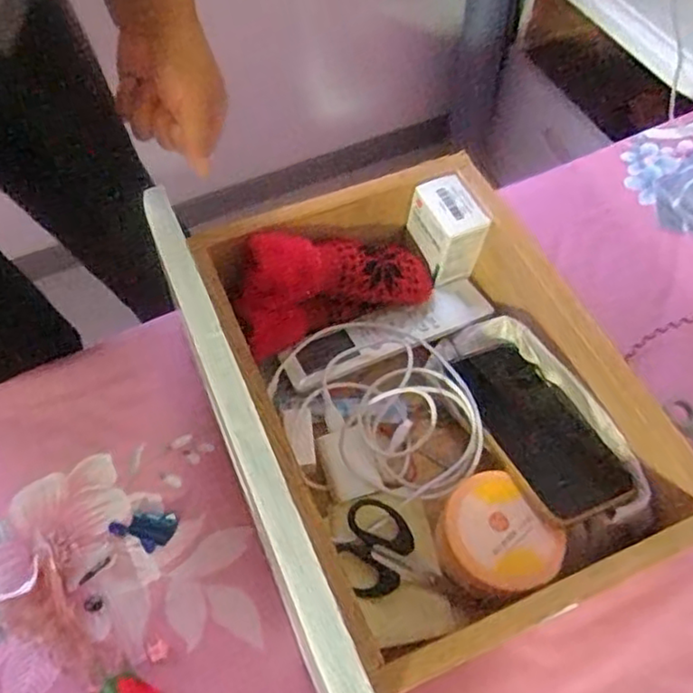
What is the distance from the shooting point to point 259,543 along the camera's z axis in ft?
1.624

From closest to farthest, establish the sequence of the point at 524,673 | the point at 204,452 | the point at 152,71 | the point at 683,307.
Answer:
1. the point at 152,71
2. the point at 524,673
3. the point at 204,452
4. the point at 683,307

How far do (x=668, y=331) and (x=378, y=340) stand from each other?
26.7cm

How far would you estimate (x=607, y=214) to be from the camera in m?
0.670

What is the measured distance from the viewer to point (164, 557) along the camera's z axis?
0.490 meters

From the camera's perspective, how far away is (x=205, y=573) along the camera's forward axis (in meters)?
0.486

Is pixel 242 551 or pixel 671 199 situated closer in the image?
pixel 242 551

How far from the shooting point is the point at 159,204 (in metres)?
0.449

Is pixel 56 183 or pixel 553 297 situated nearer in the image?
pixel 553 297

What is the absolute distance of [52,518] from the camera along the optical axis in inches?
19.62

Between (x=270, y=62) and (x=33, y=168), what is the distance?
1.646 feet

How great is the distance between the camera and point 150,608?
0.470 m

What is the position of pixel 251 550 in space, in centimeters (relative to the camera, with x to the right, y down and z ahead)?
(-7.3, 15.5, 49.3)

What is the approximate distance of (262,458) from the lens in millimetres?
375

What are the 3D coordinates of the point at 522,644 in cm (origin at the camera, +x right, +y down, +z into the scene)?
(12.2, 20.8, 47.2)

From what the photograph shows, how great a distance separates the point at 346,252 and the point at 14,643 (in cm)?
38.7

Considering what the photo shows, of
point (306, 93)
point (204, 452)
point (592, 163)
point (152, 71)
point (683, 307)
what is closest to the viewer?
point (152, 71)

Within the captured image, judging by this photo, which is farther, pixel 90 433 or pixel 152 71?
pixel 90 433

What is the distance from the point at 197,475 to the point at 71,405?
0.129 m

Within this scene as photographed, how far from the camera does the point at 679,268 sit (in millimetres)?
621

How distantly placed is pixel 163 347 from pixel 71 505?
0.148 metres

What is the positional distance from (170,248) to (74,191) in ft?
0.882

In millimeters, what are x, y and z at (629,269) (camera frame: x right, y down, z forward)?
(270, -75, 642)
